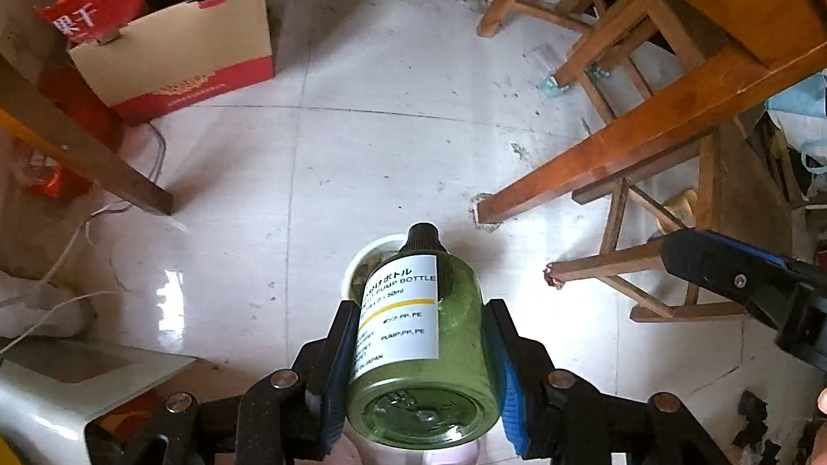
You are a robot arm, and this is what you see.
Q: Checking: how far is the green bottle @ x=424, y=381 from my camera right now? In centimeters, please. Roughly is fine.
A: 8 cm
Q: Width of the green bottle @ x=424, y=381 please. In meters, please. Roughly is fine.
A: 0.04 m
